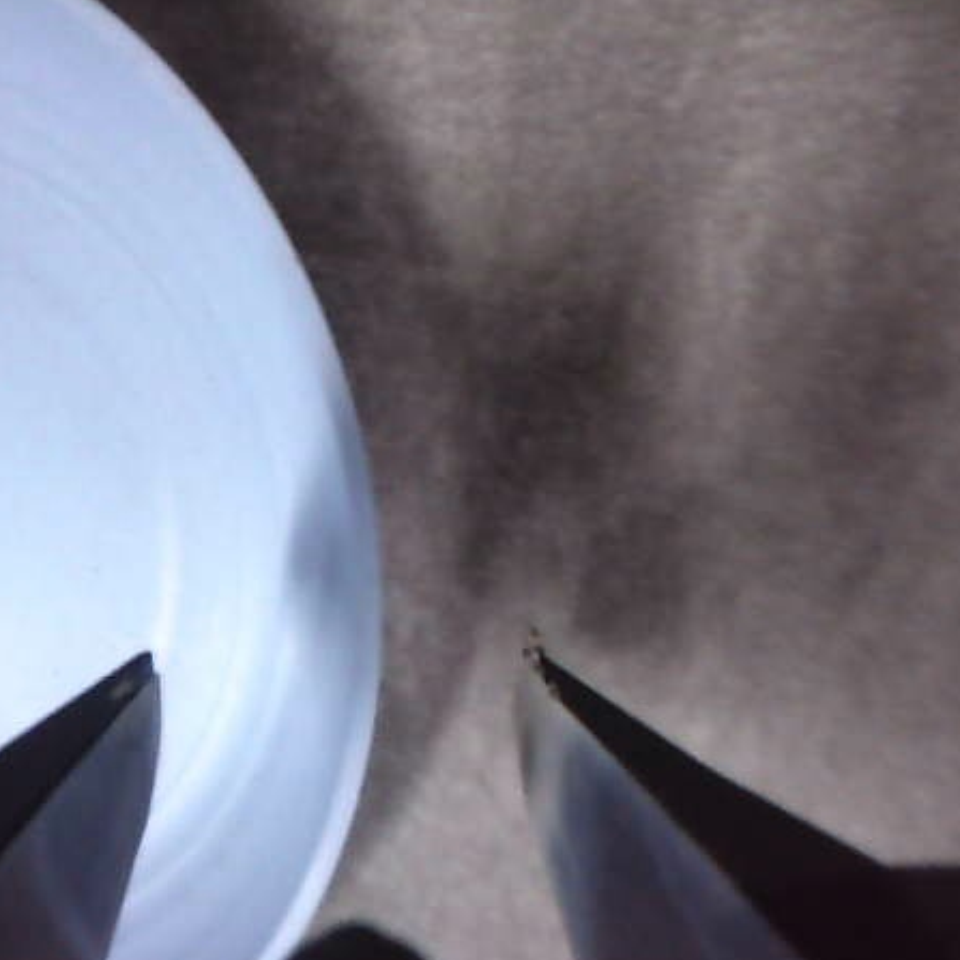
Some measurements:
Query: How far are the pincers' tips from the plate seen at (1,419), in mm? Digits only.
Result: 90
